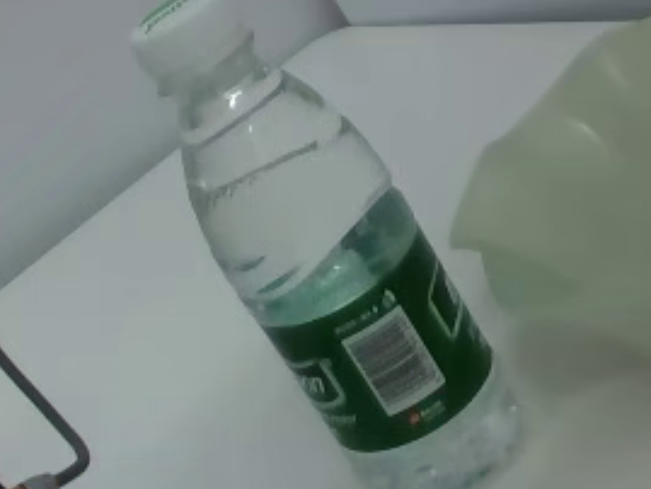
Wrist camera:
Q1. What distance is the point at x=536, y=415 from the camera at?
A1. 48.7 cm

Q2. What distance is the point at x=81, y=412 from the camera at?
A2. 67.5 cm

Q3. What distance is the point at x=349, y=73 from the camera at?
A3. 87.5 cm

